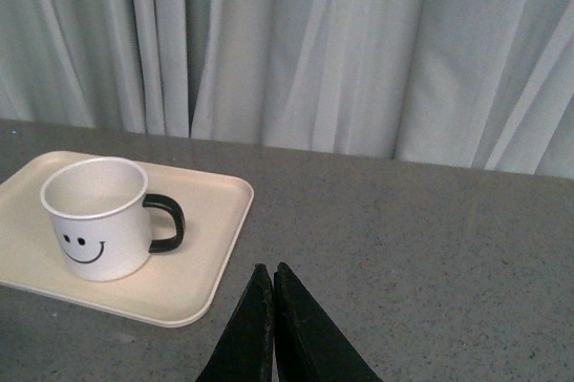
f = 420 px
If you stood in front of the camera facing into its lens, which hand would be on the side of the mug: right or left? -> Right.
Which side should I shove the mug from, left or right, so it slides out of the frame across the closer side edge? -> Right.
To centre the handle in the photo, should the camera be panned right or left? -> Left.
